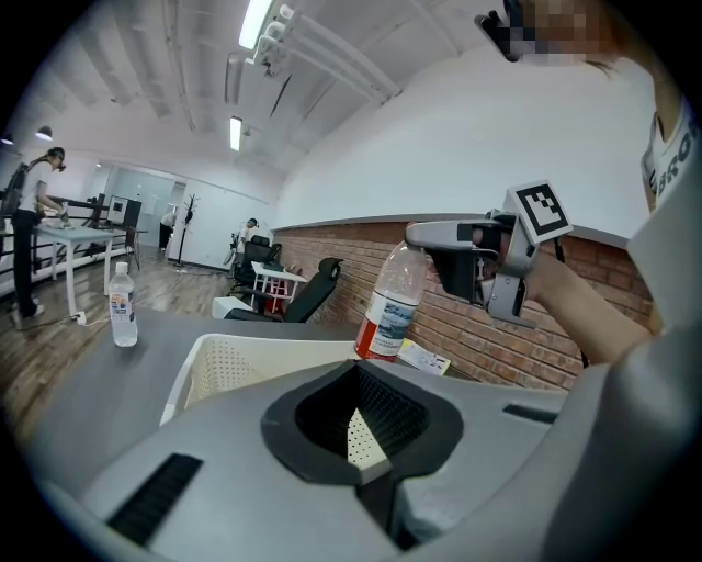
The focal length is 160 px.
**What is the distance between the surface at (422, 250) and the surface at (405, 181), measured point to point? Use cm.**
92

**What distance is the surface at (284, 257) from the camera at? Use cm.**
300

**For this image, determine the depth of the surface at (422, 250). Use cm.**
20

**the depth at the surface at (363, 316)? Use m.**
1.16

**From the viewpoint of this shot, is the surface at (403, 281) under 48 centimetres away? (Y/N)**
Y

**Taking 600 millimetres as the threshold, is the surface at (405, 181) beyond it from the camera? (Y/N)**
Y

